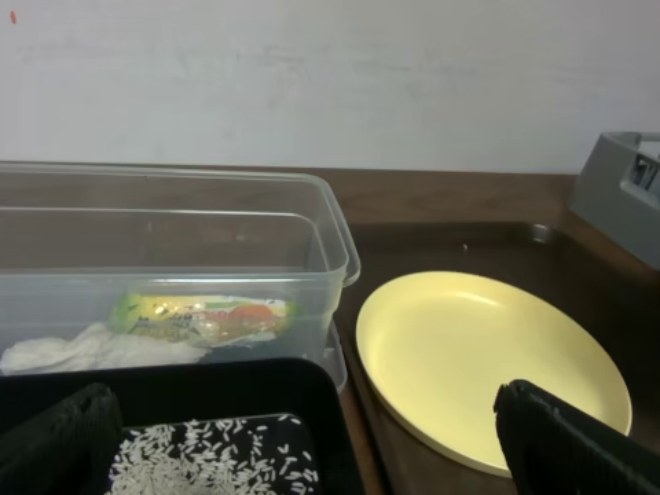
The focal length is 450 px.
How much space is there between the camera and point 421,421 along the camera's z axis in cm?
28.2

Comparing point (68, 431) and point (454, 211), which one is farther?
point (454, 211)

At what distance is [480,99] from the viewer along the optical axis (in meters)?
0.606

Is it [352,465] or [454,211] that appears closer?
[352,465]

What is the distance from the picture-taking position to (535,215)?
567 millimetres

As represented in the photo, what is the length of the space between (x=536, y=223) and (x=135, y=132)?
1.590 feet

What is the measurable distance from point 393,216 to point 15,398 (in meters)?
0.395

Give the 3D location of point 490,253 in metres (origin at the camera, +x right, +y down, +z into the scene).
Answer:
(0.164, 0.006, 0.469)

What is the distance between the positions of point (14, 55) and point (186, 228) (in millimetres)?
329

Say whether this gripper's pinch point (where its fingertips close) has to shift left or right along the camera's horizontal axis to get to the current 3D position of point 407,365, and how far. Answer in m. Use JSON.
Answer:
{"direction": "right", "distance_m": 0.061}

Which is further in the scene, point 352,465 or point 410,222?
point 410,222

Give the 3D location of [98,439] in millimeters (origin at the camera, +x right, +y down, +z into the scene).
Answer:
(-47, 39, 87)

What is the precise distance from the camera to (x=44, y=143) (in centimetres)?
52.1

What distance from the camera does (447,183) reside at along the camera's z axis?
2.028 ft

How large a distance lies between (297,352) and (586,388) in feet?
0.672

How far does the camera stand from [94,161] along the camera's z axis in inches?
21.46

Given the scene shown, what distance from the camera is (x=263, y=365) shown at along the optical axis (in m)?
0.257

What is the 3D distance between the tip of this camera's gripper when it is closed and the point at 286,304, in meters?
0.158

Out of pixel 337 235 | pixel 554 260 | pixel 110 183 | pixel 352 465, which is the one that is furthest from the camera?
pixel 554 260

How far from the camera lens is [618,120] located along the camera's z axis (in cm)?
66.5

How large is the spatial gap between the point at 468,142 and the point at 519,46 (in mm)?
132

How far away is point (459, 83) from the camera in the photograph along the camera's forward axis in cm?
58.7

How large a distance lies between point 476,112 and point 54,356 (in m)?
0.566

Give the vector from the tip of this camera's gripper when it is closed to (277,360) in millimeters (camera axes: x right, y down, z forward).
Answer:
(-25, 32, 163)

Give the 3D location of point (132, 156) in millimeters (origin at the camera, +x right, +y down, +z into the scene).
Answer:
(-250, -116, 551)

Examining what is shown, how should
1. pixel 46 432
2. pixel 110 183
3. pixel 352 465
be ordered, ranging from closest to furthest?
1. pixel 46 432
2. pixel 352 465
3. pixel 110 183

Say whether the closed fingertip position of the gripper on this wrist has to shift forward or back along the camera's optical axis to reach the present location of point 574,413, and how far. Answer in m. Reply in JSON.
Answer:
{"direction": "back", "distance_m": 0.017}
